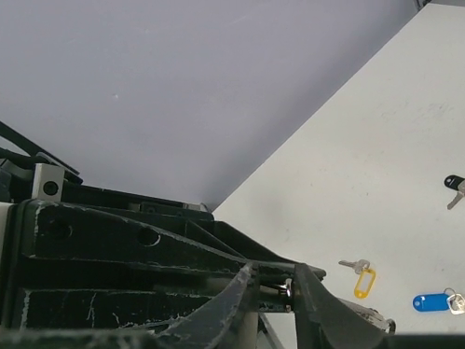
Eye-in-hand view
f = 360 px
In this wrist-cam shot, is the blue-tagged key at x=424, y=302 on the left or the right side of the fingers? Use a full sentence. With the gripper as reference, the blue-tagged key at x=424, y=302 sits to the right.
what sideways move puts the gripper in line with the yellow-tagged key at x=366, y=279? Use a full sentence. The lateral move that lines the hand up with the yellow-tagged key at x=366, y=279 is 13.2 cm right.
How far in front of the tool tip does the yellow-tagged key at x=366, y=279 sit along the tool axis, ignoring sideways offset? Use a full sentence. In the pointing direction, the distance still to close between the jaws and the yellow-tagged key at x=366, y=279 is 20.5 cm.
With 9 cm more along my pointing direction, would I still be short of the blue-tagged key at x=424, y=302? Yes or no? Yes
